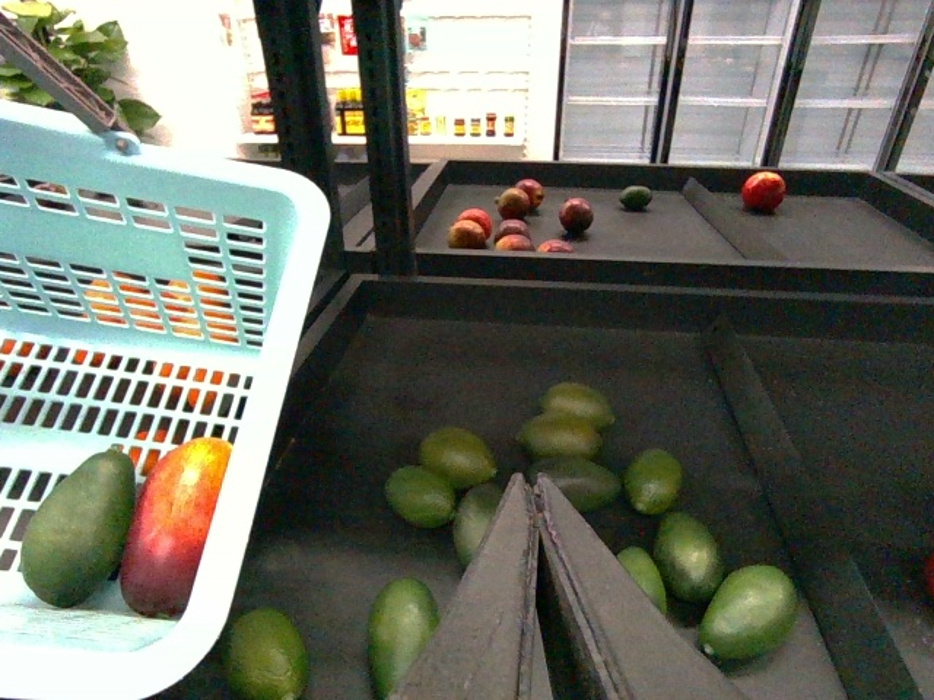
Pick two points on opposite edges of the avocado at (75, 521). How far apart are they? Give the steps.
Physical size ~ 6.0 cm
Opposite edges: (47, 498), (120, 557)
Apparent size = sqrt((120 - 47)**2 + (557 - 498)**2) = 94 px
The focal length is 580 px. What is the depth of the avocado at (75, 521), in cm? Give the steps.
Depth = focal length * physical size / apparent size = 580 * 6.0 / 94 = 37.0 cm
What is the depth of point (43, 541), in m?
0.36
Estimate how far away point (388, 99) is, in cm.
82.0
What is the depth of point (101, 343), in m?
0.49
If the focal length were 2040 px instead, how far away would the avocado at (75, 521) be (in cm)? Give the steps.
Depth = focal length * physical size / apparent size = 2040 * 6.0 / 94 = 130.2 cm
